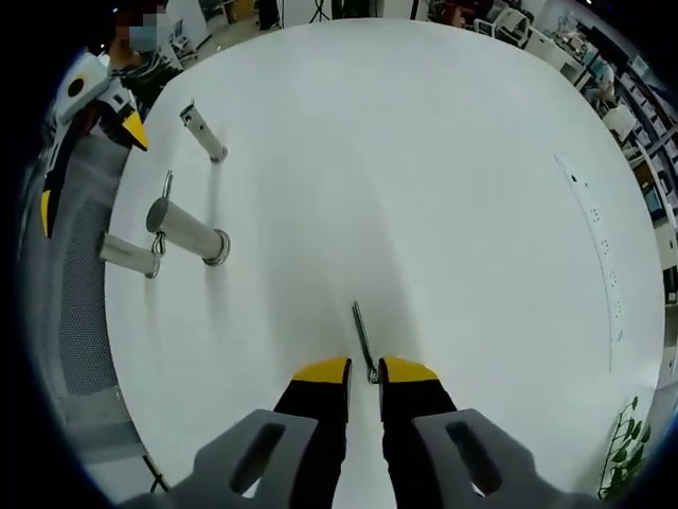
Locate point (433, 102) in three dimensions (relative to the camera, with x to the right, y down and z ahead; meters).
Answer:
(0.080, -0.157, 0.174)

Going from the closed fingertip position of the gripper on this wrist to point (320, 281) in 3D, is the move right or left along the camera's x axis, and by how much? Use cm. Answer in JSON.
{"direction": "left", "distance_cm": 2.4}

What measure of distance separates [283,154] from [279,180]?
0.085ft

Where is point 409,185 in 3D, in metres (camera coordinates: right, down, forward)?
(0.039, -0.052, 0.149)

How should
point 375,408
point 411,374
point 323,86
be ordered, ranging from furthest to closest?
1. point 323,86
2. point 375,408
3. point 411,374

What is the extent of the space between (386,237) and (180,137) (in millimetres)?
257

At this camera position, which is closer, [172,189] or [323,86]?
[172,189]

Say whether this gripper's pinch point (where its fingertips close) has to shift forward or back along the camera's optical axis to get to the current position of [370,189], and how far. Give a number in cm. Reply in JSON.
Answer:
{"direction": "forward", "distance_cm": 2.2}

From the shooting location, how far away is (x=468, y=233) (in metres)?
0.140

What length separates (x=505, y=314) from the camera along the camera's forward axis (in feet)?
0.414

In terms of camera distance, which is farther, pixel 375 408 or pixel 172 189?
pixel 172 189

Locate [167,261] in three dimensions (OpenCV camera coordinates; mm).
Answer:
(-152, 2, 136)

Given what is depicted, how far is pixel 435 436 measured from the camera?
0.045m

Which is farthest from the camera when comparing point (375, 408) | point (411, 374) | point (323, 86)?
point (323, 86)

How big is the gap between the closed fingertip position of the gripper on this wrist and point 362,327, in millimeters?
22

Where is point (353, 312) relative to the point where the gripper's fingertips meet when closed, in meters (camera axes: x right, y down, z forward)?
(-0.004, -0.031, 0.003)

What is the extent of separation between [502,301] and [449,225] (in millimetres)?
66

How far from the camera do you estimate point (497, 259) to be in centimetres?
13.6

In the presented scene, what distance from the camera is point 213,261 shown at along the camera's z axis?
135 mm

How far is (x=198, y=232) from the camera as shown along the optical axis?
11.1 cm

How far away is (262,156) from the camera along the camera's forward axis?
15.7cm

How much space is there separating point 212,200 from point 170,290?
79mm

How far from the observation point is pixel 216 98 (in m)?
0.187

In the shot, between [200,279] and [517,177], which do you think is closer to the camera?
[200,279]

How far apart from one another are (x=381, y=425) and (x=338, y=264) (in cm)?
10.7

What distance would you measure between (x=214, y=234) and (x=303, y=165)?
0.264ft

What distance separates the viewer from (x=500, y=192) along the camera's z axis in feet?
0.489
